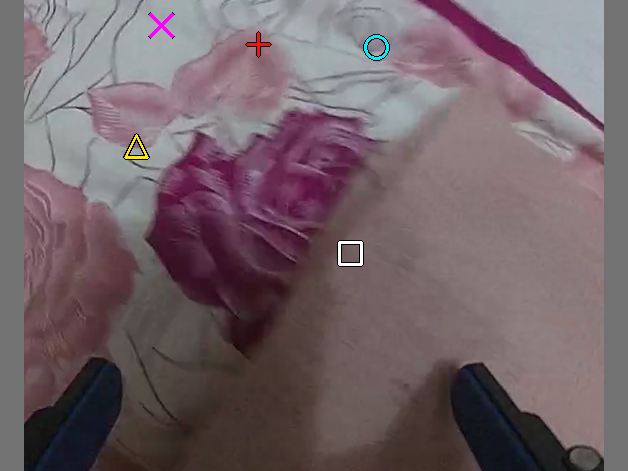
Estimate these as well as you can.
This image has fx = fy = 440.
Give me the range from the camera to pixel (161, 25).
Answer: 15.0 cm
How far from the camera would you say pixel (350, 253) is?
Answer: 13.8 cm
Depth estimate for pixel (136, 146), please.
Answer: 14.1 cm
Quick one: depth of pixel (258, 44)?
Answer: 15.2 cm
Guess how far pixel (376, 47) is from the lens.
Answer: 15.7 cm
